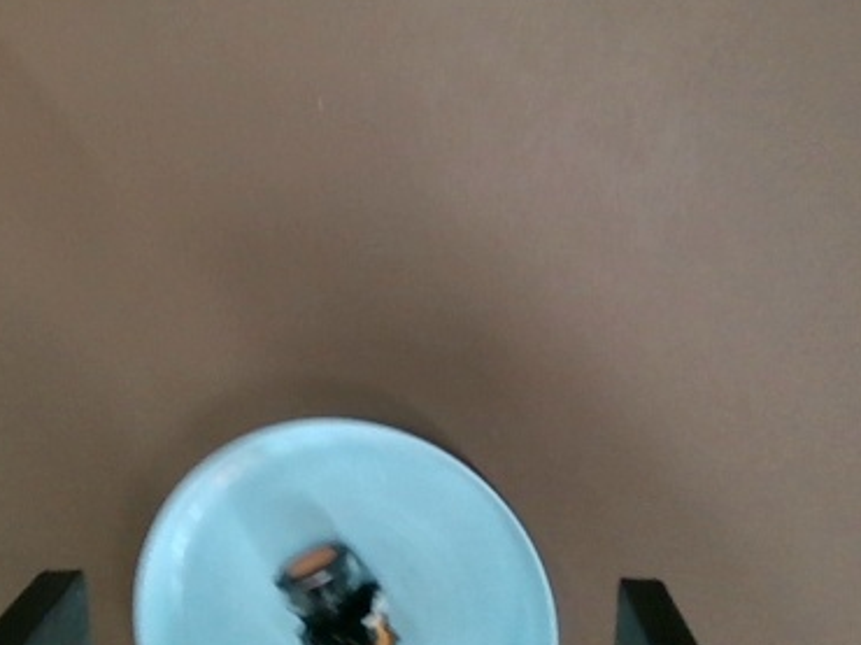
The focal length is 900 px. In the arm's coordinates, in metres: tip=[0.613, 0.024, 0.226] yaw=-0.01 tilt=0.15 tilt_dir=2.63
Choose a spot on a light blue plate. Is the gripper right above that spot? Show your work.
Light blue plate: pixel (438, 536)
Where the gripper would land: (460, 383)
Gap right in the image ~ -0.010 m
Gap up in the image ~ -0.067 m
Image right, in the arm's axes = (cos(yaw), sin(yaw)) = (cos(-0.01), sin(-0.01)) = (1.000, -0.010)
Image up, in the arm's axes = (-sin(yaw), cos(yaw)) = (0.010, 1.000)
Move = gap right * image right + gap up * image up = -0.010 * (1.000, -0.010) + (-0.067) * (0.010, 1.000) = (-0.011, -0.067) m
Target = tip + move = (0.613, 0.024) + (-0.011, -0.067) = (0.602, -0.043) m
Distance to move = sqrt((-0.011)**2 + (-0.067)**2) = 0.068 m
Lined up (within 0.02 m)? 0.068 >= 0.02, so no
